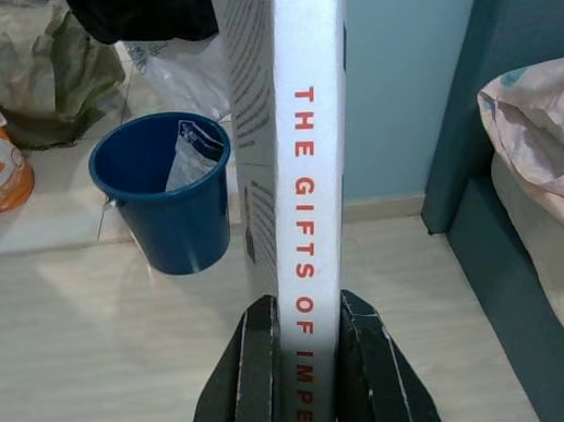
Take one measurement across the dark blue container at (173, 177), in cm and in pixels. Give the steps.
Actual size ~ 34.4 cm
Edge pixels: (134, 120), (224, 251)
Size in pixels = sqrt((224 - 134)**2 + (251 - 120)**2) = 159 px
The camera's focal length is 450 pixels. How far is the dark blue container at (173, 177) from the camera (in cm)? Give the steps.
Distance = focal length * actual size / size in pixels = 450 * 34.4 / 159 = 97.4 cm
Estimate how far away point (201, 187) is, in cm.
84.9
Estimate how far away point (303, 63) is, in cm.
7.6
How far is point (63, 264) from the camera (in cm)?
107.6
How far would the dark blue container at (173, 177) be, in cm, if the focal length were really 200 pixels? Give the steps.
Distance = focal length * actual size / size in pixels = 200 * 34.4 / 159 = 43.3 cm
